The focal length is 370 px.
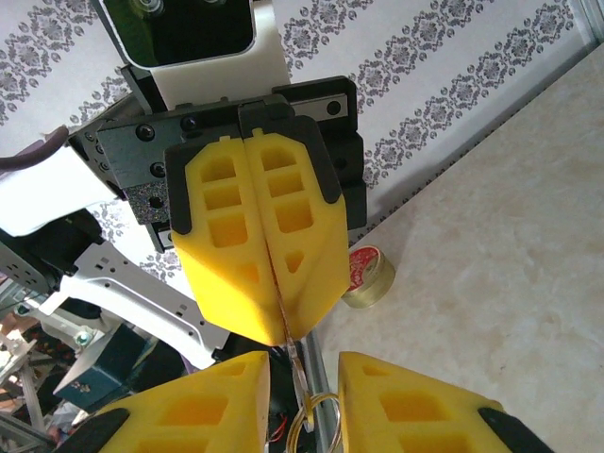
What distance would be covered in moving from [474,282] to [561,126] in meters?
0.296

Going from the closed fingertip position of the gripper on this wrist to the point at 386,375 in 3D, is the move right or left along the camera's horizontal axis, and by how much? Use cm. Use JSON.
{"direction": "right", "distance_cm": 1.7}

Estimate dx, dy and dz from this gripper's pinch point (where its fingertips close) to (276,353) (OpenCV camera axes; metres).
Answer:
(-0.039, 0.146, 0.453)

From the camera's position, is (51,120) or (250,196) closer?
(250,196)

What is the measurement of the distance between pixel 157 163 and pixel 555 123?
0.631 metres

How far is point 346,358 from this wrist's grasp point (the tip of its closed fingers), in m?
0.014

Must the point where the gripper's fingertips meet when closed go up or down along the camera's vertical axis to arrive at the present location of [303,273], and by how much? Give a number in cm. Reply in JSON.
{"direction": "up", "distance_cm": 2.4}

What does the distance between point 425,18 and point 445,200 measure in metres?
0.319

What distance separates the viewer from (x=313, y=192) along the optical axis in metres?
0.110

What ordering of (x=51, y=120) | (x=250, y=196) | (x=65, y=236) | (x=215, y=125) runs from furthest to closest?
(x=51, y=120) > (x=65, y=236) > (x=215, y=125) > (x=250, y=196)

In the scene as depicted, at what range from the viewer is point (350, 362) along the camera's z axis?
3.23 inches

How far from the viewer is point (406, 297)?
52.4 cm

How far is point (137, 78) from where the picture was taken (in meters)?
0.197

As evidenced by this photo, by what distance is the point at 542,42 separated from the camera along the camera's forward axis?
0.672 m

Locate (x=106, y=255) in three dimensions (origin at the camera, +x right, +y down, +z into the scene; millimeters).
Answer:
(-226, 29, 426)

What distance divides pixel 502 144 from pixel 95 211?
0.738 m

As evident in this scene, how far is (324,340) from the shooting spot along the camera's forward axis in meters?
0.580

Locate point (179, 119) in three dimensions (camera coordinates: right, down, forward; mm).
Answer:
(-45, -41, 135)

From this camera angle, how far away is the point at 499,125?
0.728 meters

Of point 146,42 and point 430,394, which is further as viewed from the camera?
point 146,42

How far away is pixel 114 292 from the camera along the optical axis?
1.352 ft

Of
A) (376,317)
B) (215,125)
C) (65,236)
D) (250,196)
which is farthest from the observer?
(376,317)

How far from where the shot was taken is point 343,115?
161 millimetres

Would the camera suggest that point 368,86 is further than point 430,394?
Yes

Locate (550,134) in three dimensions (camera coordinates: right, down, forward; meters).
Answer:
(0.376, -0.145, 0.556)

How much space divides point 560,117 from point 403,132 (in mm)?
252

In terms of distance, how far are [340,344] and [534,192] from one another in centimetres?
34.3
